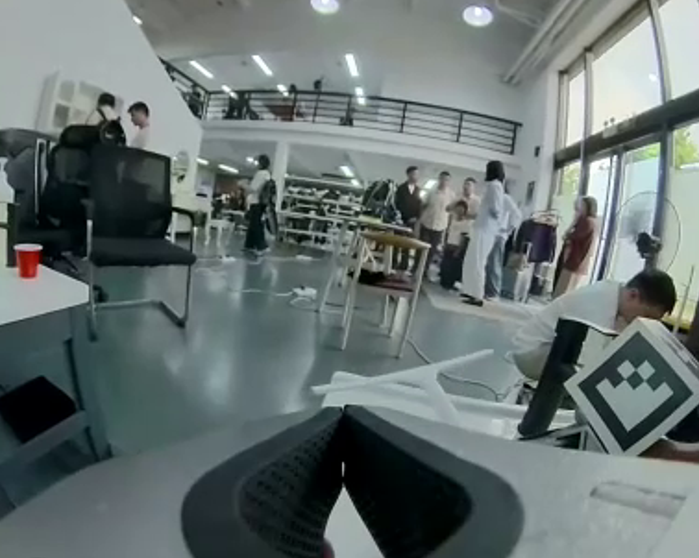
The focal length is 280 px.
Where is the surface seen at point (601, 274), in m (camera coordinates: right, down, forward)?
(3.261, -0.020, 2.909)

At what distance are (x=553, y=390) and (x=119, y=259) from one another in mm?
1496

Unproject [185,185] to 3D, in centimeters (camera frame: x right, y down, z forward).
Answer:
(-283.3, -160.0, 424.2)

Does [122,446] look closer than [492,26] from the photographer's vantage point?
Yes

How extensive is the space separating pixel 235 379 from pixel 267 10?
795.9 cm

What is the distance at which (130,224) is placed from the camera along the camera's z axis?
1.31 metres

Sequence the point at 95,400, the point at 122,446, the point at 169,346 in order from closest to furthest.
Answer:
the point at 95,400, the point at 122,446, the point at 169,346

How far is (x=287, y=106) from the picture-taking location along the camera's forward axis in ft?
19.04

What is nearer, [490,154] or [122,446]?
[122,446]

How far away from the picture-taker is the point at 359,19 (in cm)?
475.8

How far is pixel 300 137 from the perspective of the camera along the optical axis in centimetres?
554.7

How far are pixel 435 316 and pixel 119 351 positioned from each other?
7.901ft

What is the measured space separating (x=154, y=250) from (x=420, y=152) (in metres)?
5.32

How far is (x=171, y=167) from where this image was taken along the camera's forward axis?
148.2 cm

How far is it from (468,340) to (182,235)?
4.71 meters

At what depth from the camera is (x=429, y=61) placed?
16.047 feet

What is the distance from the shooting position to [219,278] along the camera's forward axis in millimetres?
2566

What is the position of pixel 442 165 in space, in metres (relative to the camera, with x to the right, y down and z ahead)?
(1.938, -2.334, 5.331)

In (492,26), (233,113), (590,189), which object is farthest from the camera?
(233,113)

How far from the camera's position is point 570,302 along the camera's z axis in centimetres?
108.4

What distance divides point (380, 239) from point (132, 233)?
1391 millimetres

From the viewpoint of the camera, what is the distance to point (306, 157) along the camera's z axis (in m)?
6.21
